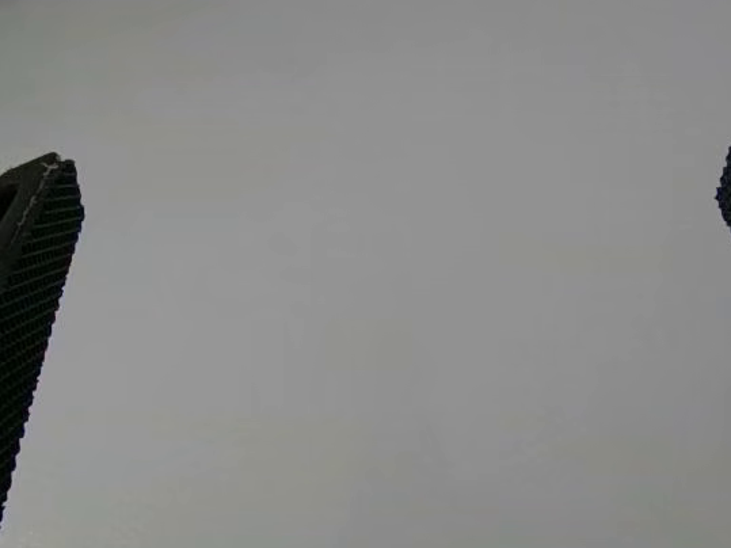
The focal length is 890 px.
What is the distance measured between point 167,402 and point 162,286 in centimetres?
5.1

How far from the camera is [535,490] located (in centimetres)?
26.0

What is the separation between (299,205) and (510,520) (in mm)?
148

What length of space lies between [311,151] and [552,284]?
0.118 meters

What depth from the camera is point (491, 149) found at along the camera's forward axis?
364 mm

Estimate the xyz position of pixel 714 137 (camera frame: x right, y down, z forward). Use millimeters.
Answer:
(143, -56, 364)

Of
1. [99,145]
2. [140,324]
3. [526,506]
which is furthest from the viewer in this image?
[99,145]

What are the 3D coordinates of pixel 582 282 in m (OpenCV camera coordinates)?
(0.076, 0.003, 0.313)

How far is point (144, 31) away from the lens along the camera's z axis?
442mm

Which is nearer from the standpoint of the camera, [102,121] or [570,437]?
[570,437]

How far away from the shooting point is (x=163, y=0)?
0.462 metres

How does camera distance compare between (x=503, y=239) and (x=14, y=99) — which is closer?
(x=503, y=239)

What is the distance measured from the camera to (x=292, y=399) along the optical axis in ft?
0.934

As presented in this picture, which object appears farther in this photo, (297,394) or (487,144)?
(487,144)

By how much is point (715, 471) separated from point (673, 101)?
180mm

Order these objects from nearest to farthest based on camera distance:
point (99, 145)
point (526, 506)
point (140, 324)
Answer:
point (526, 506), point (140, 324), point (99, 145)

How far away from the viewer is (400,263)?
0.323m

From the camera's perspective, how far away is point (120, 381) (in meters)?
0.291

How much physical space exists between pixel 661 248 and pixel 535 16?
16.3 cm

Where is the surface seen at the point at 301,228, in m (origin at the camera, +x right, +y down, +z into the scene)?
(-0.025, -0.018, 0.337)

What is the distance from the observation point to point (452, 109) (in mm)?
385

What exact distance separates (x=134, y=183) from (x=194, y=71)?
0.083m

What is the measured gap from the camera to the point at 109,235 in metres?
0.339
